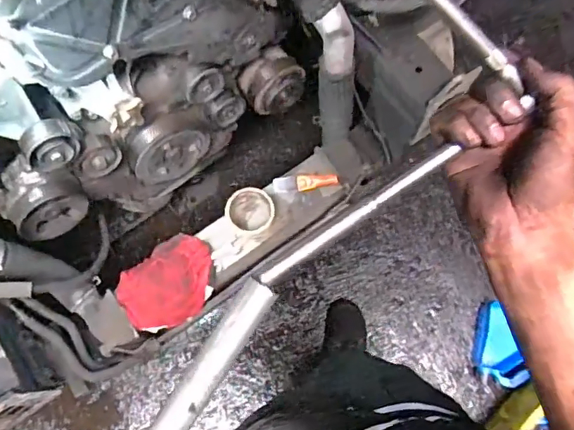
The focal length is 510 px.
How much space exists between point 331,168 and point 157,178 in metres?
0.337

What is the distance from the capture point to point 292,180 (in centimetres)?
99.3

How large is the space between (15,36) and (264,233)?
53.8 cm

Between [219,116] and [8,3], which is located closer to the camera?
[8,3]

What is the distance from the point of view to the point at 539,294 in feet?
1.101

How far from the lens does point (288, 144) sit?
1575 millimetres

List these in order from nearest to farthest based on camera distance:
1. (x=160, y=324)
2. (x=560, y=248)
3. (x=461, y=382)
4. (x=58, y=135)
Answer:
1. (x=560, y=248)
2. (x=58, y=135)
3. (x=160, y=324)
4. (x=461, y=382)

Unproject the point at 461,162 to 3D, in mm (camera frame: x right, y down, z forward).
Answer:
(124, -37, 366)

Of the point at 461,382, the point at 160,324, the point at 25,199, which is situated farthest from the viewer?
the point at 461,382

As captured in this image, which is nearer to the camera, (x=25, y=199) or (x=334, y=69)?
(x=25, y=199)

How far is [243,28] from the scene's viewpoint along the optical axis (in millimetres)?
779

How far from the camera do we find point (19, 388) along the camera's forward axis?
0.813 m

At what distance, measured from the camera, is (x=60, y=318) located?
0.971 metres

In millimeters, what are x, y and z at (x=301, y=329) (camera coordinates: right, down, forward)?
(38, 322, 1407)

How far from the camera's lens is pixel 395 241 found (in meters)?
1.479

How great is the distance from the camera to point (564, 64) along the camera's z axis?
1704mm

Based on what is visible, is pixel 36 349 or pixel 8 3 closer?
pixel 8 3

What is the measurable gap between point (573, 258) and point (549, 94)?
0.107 meters

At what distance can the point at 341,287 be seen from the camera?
1.456 meters

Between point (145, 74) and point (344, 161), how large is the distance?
1.349 ft

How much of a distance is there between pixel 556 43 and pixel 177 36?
4.897ft

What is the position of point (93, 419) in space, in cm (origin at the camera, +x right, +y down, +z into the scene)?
(-52.4, 55.3, 134.4)

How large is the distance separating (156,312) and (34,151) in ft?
1.161
